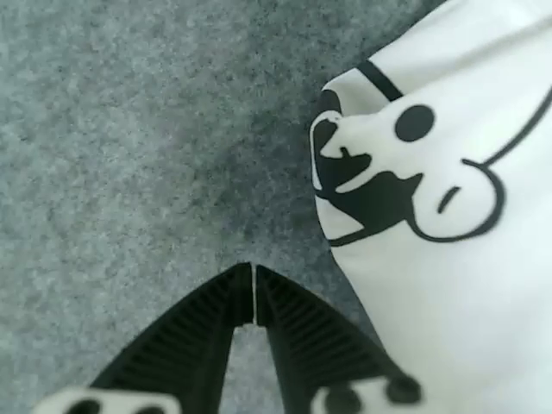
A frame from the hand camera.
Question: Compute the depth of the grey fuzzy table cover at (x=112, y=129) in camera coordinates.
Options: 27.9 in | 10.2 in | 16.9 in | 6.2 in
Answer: 6.2 in

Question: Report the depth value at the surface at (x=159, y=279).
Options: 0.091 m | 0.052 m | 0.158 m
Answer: 0.158 m

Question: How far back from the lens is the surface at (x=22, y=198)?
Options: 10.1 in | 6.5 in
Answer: 6.5 in

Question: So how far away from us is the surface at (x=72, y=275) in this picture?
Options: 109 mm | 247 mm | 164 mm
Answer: 164 mm

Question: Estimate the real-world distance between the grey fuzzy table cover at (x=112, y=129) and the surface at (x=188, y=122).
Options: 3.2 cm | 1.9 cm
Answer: 3.2 cm

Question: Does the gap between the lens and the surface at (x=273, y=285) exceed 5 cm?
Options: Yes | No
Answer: Yes

